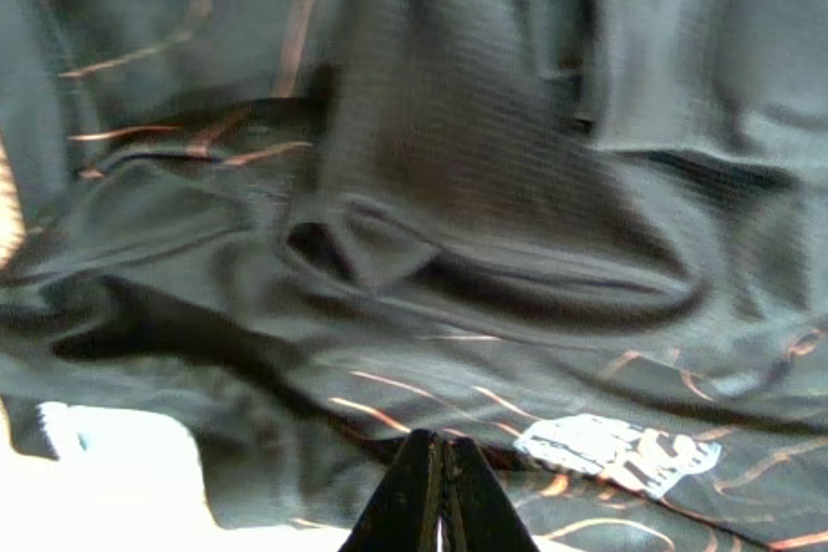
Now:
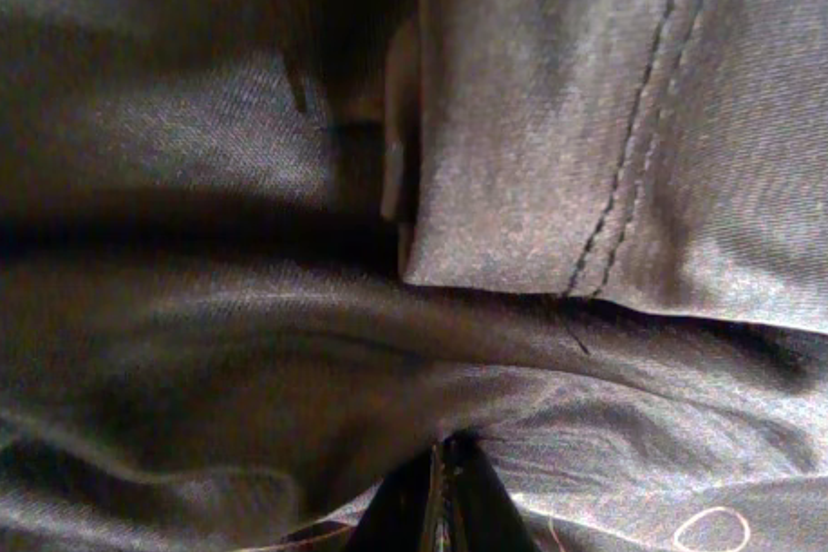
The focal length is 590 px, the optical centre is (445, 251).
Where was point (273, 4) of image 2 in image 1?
out of view
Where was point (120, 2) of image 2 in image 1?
out of view
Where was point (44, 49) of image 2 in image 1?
out of view
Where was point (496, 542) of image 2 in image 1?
on the gripper
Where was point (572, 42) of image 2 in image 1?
out of view
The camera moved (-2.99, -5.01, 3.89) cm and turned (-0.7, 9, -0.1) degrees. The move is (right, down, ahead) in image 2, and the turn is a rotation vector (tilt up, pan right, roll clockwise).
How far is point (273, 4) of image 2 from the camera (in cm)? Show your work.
Same point in image 1: out of view, so can't triangulate
Estimated depth ≈ 6.6 cm
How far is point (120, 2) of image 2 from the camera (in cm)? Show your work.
Same point in image 1: out of view, so can't triangulate
Estimated depth ≈ 6.3 cm
